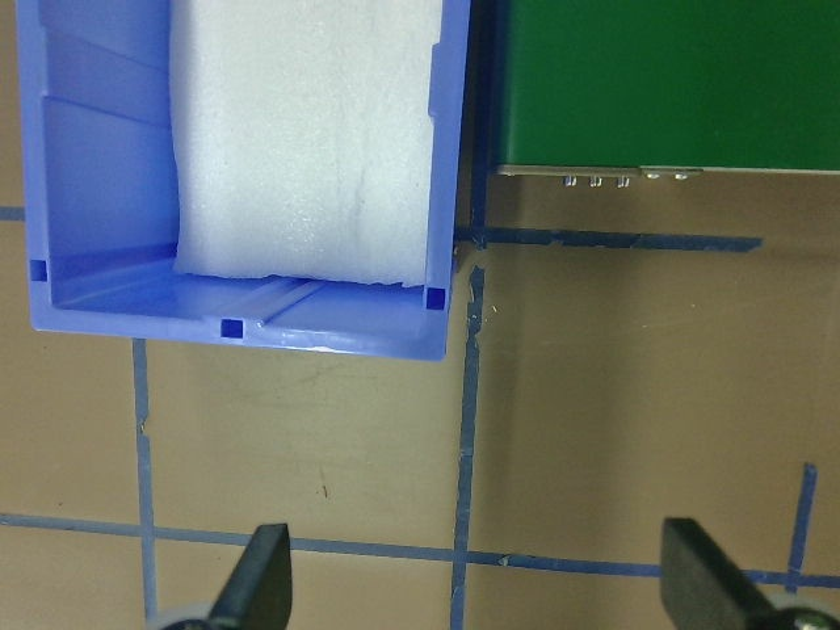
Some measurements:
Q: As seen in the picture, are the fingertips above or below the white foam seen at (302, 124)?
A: below
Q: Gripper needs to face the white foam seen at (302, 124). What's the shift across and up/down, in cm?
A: 8.9 cm left and 15.5 cm up
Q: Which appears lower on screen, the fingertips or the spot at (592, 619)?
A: the spot at (592, 619)
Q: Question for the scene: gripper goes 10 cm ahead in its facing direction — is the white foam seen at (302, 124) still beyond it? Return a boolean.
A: true
